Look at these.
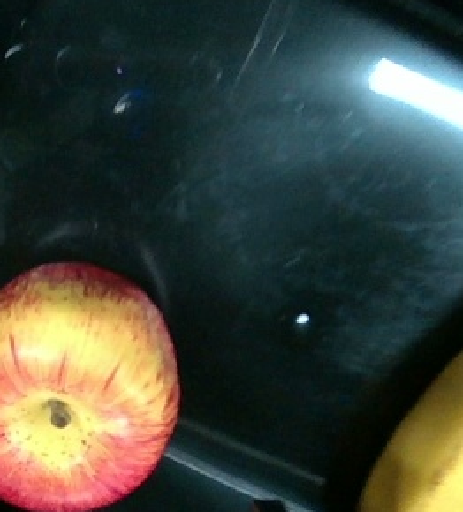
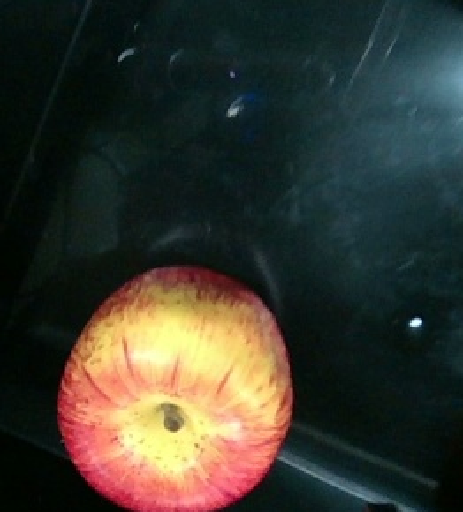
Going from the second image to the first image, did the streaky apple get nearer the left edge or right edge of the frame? left edge
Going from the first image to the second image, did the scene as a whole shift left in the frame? no
